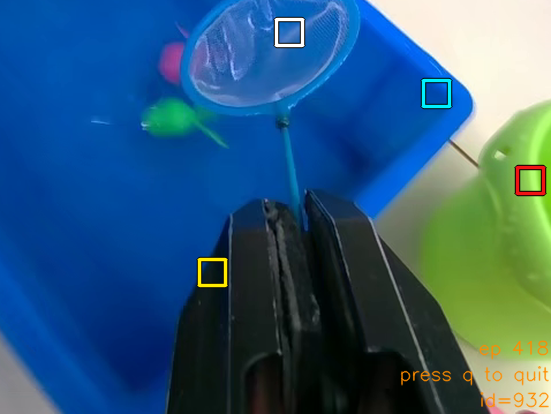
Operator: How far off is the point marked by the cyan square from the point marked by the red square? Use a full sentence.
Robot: Measured in 3D, the distance from the point marked by the red square to the point marked by the cyan square is 60 millimetres.
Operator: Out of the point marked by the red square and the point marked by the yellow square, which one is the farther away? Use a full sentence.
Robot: Of the point marked by the red square and the point marked by the yellow square, the one sitting further away is the point marked by the red square.
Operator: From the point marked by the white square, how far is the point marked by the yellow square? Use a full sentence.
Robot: The distance of the point marked by the white square from the point marked by the yellow square is about 137 millimetres.
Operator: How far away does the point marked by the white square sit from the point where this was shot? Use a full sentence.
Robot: The camera is separated from the point marked by the white square by 178 millimetres.
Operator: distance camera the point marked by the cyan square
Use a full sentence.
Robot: From the viewpoint of this photo, the point marked by the cyan square is 196 millimetres away.
